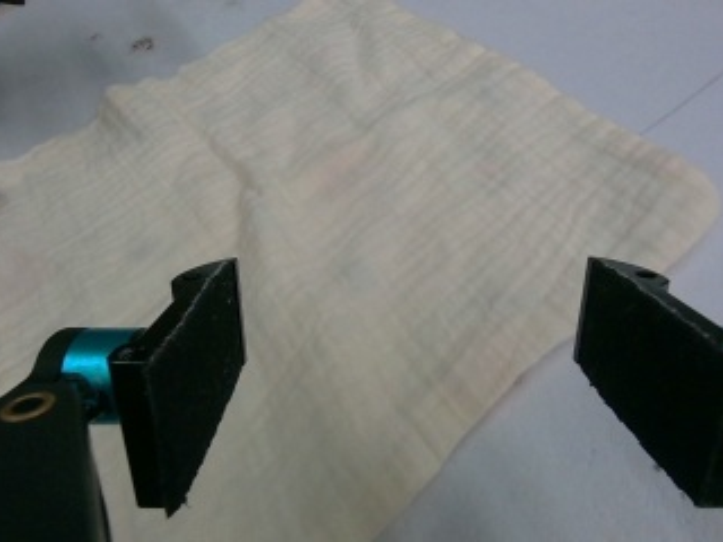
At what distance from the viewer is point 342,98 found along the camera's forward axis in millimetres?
270

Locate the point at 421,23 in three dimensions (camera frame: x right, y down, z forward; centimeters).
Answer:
(3.6, -15.0, 29.7)

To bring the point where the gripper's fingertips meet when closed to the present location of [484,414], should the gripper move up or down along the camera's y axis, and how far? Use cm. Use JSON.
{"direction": "down", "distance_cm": 3.9}

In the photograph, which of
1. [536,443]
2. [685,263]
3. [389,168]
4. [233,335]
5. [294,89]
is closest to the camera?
[233,335]

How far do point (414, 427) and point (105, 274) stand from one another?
15.8cm

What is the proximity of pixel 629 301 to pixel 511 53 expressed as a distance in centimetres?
22.1

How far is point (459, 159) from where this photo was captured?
230 mm

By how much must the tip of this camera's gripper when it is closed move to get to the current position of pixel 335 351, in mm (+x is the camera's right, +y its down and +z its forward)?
(-18, 21, 71)

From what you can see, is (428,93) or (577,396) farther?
(428,93)

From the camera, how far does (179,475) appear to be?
0.239 ft

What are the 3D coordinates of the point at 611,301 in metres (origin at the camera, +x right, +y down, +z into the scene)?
(0.047, 0.006, 0.092)

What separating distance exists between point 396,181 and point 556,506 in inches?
5.72

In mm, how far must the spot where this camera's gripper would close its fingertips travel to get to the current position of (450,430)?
68

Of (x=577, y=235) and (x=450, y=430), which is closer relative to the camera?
(x=450, y=430)

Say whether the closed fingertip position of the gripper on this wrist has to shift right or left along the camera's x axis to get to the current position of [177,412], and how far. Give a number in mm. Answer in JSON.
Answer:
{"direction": "left", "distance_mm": 36}

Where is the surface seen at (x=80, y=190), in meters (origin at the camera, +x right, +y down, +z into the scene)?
(-0.153, -0.044, 0.264)

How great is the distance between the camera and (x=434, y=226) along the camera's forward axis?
210 mm

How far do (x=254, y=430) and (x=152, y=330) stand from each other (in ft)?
0.345

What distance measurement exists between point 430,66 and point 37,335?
9.29 inches

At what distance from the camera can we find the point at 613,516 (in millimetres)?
140

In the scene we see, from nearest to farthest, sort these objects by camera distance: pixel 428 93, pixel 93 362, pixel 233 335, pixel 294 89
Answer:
pixel 93 362 → pixel 233 335 → pixel 428 93 → pixel 294 89

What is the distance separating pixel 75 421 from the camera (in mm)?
59

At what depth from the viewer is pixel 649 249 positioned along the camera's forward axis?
188 mm

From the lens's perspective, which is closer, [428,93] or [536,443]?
[536,443]

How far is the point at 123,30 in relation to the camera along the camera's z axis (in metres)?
0.367

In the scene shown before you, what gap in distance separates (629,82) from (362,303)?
0.177m

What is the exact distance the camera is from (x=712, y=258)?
0.181 m
